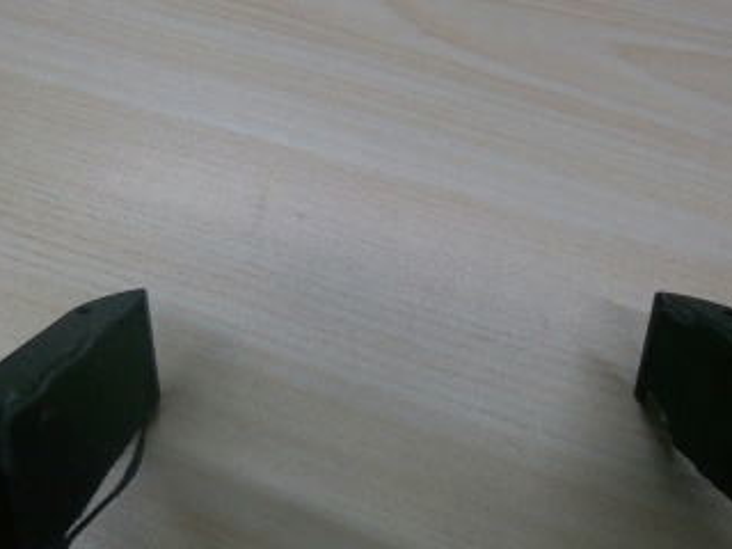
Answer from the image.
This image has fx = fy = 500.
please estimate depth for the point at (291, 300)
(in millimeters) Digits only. 113
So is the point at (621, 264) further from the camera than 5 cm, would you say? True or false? True
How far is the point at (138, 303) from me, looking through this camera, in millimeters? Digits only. 74
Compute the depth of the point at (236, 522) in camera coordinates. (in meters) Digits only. 0.094
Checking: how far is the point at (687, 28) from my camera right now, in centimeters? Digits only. 15.9
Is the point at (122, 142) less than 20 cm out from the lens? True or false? True
